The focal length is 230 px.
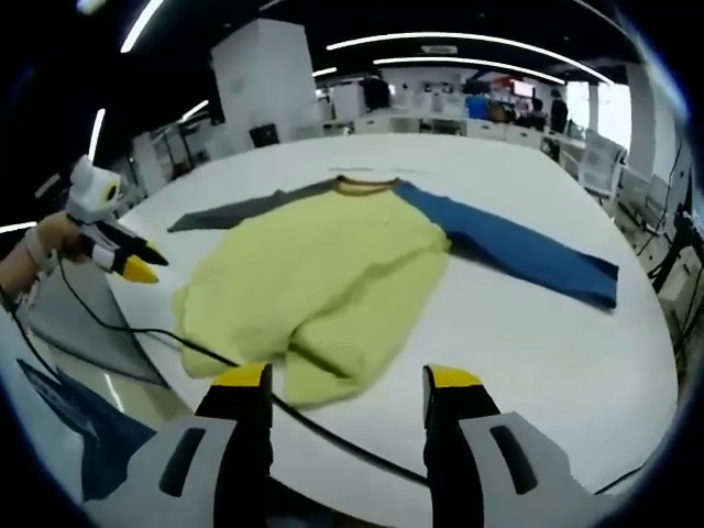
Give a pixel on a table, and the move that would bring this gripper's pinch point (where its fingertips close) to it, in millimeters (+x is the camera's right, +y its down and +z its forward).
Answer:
(165, 303), offset (-279, 0, 136)

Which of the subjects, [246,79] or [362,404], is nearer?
[362,404]

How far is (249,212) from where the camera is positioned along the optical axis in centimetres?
44.1

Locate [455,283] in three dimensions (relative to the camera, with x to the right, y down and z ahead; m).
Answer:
(0.111, 0.018, 0.221)

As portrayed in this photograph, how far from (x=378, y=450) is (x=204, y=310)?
230 mm

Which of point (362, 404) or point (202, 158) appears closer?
point (362, 404)

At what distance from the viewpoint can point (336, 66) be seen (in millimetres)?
4605

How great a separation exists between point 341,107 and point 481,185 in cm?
237.2

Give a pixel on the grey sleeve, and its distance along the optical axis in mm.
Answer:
(231, 211), 471 mm

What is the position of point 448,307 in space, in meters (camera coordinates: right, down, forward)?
(0.093, 0.039, 0.200)

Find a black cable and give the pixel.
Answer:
(220,358)

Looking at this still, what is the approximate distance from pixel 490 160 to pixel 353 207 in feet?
1.638

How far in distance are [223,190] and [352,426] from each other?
2.474 feet

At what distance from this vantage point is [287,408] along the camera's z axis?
0.148 meters

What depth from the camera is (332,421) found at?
13.7 cm

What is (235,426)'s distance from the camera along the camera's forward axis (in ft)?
0.188

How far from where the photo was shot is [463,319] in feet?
0.611

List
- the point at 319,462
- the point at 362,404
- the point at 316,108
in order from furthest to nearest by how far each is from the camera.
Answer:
the point at 316,108 > the point at 362,404 > the point at 319,462

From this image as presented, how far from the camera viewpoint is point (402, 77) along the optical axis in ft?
14.849

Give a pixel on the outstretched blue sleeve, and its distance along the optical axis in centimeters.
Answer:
(523, 255), 22.5 centimeters

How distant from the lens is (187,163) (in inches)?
189.39
